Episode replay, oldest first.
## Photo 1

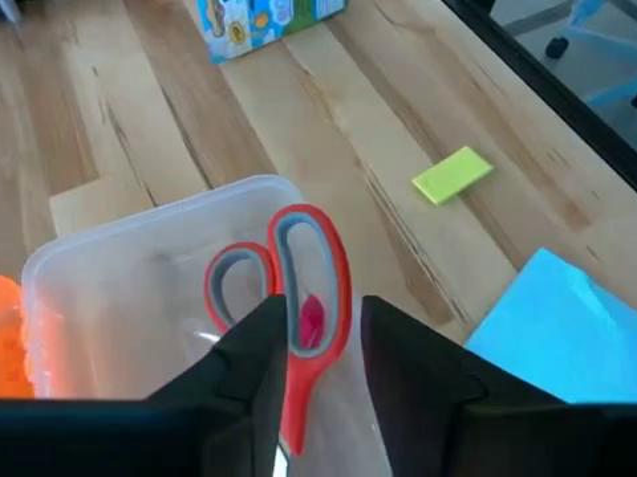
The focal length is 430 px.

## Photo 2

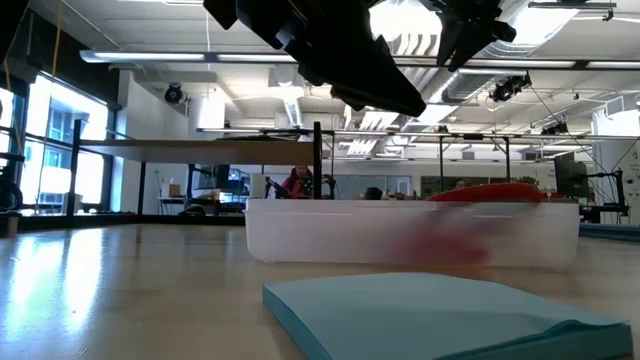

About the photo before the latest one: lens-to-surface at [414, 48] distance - 318 mm
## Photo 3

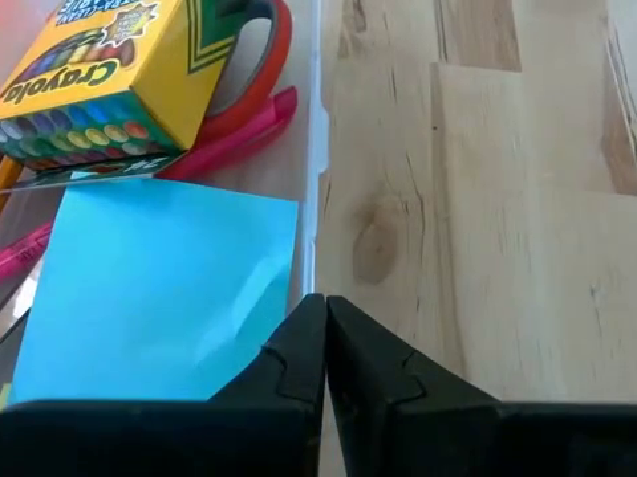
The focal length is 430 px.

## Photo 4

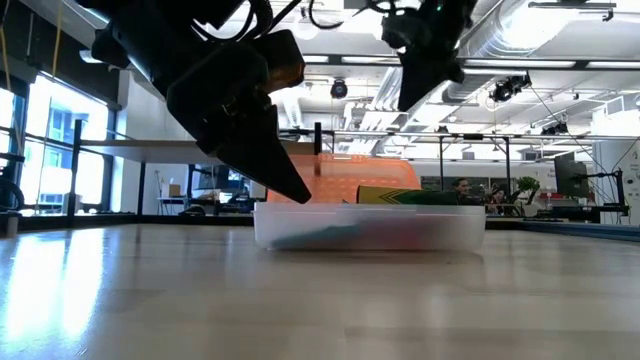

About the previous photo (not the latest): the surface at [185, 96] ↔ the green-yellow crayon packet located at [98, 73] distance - 25 mm
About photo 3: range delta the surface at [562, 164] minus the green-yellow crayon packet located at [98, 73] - 69 mm
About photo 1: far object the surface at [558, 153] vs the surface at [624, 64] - the surface at [624, 64]
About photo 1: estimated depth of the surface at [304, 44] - 320 mm
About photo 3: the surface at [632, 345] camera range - 159 mm
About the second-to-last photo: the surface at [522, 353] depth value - 154 mm
